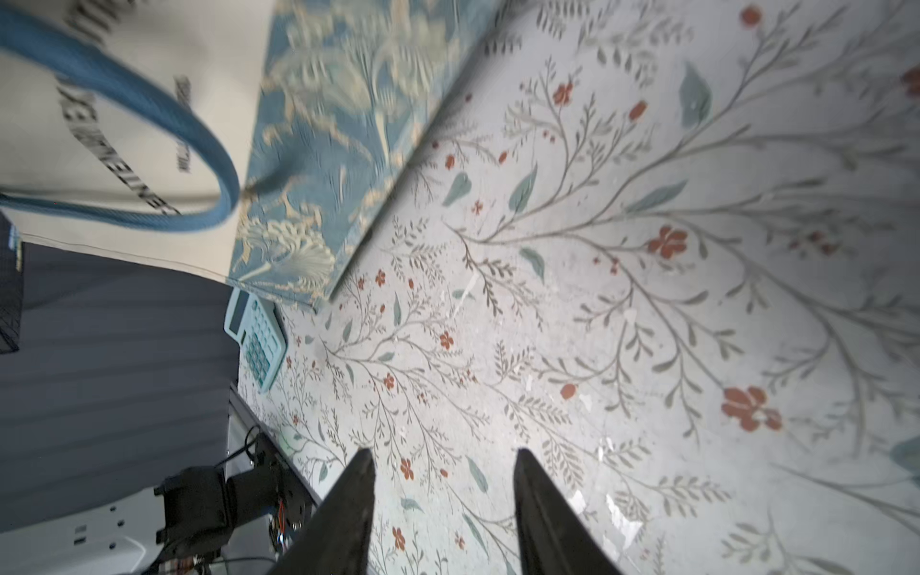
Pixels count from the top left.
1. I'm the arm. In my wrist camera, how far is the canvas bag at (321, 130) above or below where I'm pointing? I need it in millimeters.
76mm up
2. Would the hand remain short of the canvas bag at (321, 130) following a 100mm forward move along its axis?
yes
